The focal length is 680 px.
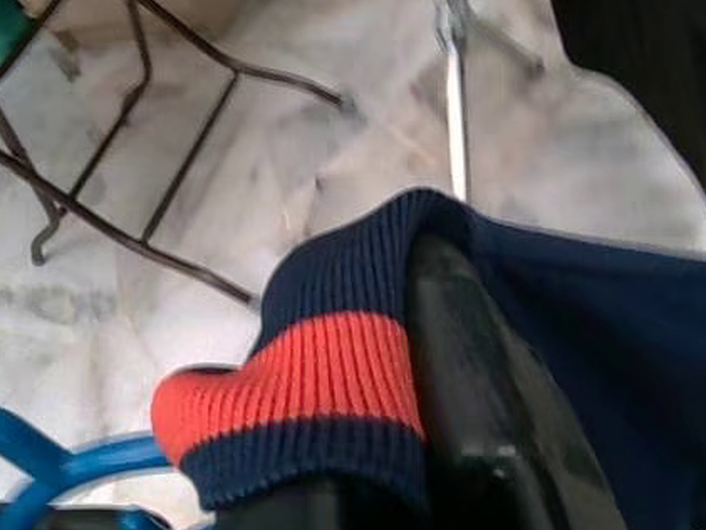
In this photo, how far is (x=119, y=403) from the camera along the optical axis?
45.65 inches

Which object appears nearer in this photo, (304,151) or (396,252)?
(396,252)

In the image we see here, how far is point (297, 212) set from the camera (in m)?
1.213

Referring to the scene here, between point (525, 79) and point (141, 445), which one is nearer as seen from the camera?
point (141, 445)

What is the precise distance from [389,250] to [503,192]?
3.363ft

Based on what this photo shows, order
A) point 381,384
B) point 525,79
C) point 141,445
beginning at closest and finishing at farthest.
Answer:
point 381,384 < point 141,445 < point 525,79

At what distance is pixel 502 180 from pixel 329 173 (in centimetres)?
32.1

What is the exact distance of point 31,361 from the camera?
4.274 ft

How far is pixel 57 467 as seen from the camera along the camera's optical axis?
0.554 ft

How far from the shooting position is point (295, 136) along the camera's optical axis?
132.7 centimetres

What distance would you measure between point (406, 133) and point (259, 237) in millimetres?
321

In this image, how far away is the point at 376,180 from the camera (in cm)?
117.9

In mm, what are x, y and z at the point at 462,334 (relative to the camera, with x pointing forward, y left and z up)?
(65, -11, -7)

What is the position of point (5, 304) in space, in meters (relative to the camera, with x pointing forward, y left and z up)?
(1.417, 0.728, -0.083)

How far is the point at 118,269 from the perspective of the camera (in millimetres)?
1341

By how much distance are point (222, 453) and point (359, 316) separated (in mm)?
21

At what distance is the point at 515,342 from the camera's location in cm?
6.7

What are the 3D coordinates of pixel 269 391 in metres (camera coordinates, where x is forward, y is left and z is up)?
(0.066, 0.008, -0.012)

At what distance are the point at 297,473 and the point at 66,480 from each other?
12.3 centimetres

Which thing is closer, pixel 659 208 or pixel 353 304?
pixel 353 304

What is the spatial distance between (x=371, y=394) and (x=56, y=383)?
1.318 m

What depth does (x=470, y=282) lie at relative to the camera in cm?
7.3

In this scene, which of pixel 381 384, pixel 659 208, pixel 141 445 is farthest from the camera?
pixel 659 208
